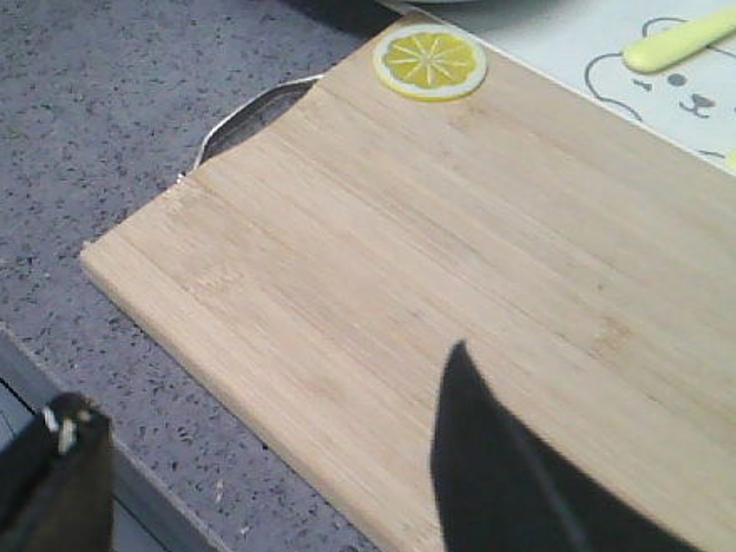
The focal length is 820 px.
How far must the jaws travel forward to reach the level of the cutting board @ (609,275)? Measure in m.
About 0.220 metres.
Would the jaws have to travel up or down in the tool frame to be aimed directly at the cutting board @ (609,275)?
Down.
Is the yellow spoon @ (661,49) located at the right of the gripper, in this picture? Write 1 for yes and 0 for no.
1
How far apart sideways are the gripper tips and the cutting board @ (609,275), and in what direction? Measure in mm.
Right 146 millimetres.
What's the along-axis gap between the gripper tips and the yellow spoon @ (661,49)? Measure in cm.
About 35.6 centimetres.
